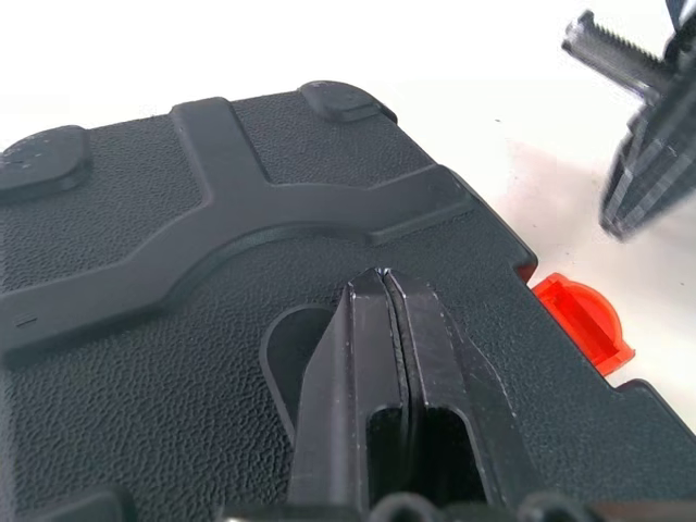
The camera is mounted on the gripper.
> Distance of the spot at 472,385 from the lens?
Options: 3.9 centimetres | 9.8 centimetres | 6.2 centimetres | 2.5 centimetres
6.2 centimetres
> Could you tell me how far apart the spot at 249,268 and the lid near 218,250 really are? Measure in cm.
0.9 centimetres.
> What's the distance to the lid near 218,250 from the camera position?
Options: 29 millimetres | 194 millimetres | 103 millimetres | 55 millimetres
103 millimetres
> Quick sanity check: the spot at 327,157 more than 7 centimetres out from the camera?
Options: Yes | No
Yes
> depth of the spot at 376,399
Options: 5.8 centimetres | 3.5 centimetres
5.8 centimetres
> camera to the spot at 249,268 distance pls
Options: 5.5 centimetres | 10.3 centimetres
10.3 centimetres
